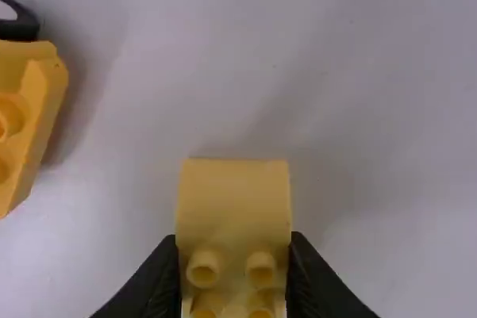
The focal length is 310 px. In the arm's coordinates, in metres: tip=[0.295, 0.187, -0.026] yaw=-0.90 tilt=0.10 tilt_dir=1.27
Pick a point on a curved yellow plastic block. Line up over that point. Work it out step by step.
Curved yellow plastic block: at (23, 75)
Going straight down, the gripper lands at: (237, 250)
Gap right in the picture ≈ -0.047 m
Gap up in the picture ≈ 0.055 m
Picture right, in the arm's axes = (cos(yaw), sin(yaw)) = (cos(-0.90), sin(-0.90)) = (0.622, -0.783)
Picture up, in the arm's axes = (-sin(yaw), cos(yaw)) = (0.783, 0.622)
Move = gap right * picture right + gap up * picture up = -0.047 * (0.622, -0.783) + 0.055 * (0.783, 0.622) = (0.014, 0.071) m
Target = tip + move = (0.295, 0.187) + (0.014, 0.071) = (0.309, 0.258) m
Distance to move = sqrt(0.014^2 + 0.071^2) = 0.072 m
Already lined up (within 0.02 m)? 0.072 >= 0.02, so no
